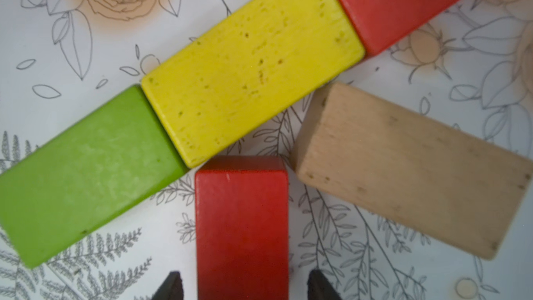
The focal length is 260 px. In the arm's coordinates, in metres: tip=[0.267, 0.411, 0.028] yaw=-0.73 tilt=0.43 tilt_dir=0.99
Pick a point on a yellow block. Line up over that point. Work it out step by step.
Yellow block: at (252, 62)
Going straight down, the gripper lands at: (243, 285)
Gap right in the image: about 0.003 m
Gap up in the image: about 0.071 m
Image right, in the arm's axes = (cos(yaw), sin(yaw)) = (cos(-0.73), sin(-0.73)) = (0.745, -0.667)
Image up, in the arm's axes = (-sin(yaw), cos(yaw)) = (0.667, 0.745)
Move = gap right * image right + gap up * image up = 0.003 * (0.745, -0.667) + 0.071 * (0.667, 0.745) = (0.050, 0.051) m
Target = tip + move = (0.267, 0.411) + (0.050, 0.051) = (0.317, 0.462) m
Distance to move = sqrt(0.050^2 + 0.051^2) = 0.071 m
Lined up already (within 0.02 m)? 0.071 >= 0.02, so no
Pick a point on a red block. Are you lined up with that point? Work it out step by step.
Red block: at (242, 224)
Going straight down, the gripper lands at: (243, 285)
Gap right in the image: about 0.000 m
Gap up in the image: about 0.025 m
Image right, in the arm's axes = (cos(yaw), sin(yaw)) = (cos(-0.73), sin(-0.73)) = (0.745, -0.667)
Image up, in the arm's axes = (-sin(yaw), cos(yaw)) = (0.667, 0.745)
Move = gap right * image right + gap up * image up = 0.000 * (0.745, -0.667) + 0.025 * (0.667, 0.745) = (0.017, 0.019) m
Target = tip + move = (0.267, 0.411) + (0.017, 0.019) = (0.284, 0.430) m
Distance to move = sqrt(0.017^2 + 0.019^2) = 0.025 m
Lined up (within 0.02 m)? 0.025 >= 0.02, so no
